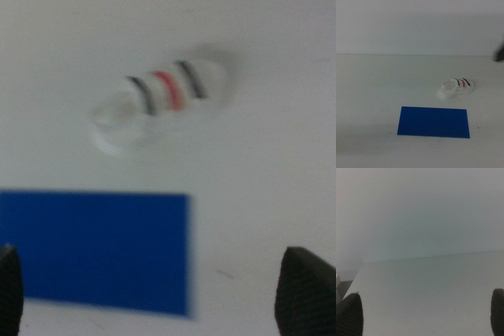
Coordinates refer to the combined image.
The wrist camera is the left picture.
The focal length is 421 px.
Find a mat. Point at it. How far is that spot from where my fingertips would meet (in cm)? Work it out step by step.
Where the fingertips would meet: pixel (144, 284), depth ≈ 11.9 cm
Mat: pixel (92, 251), depth ≈ 38.4 cm
Ahead = object depth - fingertip depth = 38.4 - 11.9 = 26.5 cm
Right of the fingertips ≈ -3.1 cm
Down from the fingertips ≈ 4.2 cm
Straight-line distance = sqrt(ahead^2 + right^2 + down^2) = sqrt(26.5^2 + (-3.1)^2 + 4.2^2) = 27.0 cm
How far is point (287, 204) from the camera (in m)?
0.341
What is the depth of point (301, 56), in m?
0.367
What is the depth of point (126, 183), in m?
0.389
